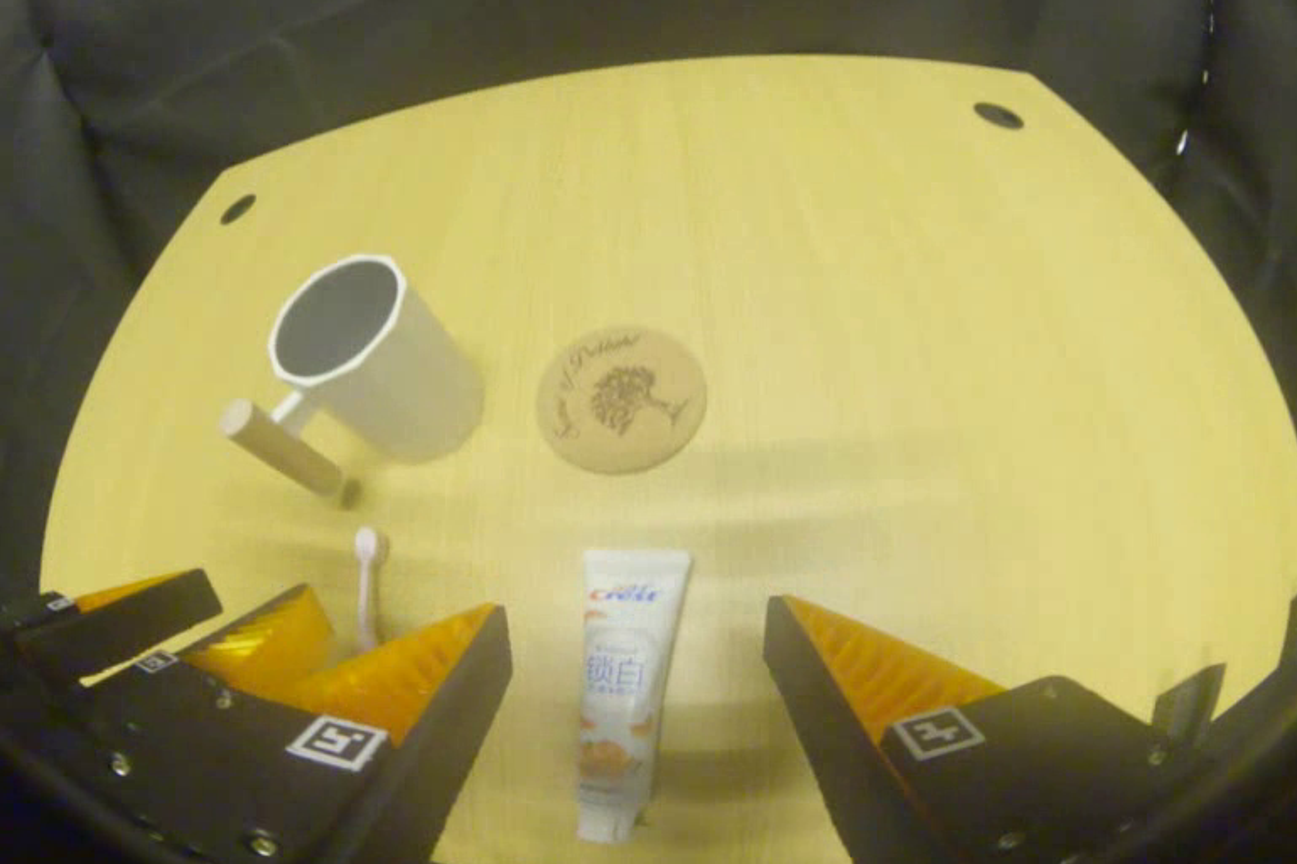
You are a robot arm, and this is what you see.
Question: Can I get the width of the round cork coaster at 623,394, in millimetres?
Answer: Around 95 millimetres

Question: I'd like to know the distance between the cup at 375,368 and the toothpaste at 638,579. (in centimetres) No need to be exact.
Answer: Around 16 centimetres

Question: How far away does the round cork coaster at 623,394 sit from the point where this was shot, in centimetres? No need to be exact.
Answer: Around 31 centimetres

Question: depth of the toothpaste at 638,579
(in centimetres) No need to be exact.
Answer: Around 24 centimetres

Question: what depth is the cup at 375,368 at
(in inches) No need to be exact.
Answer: Around 9 inches

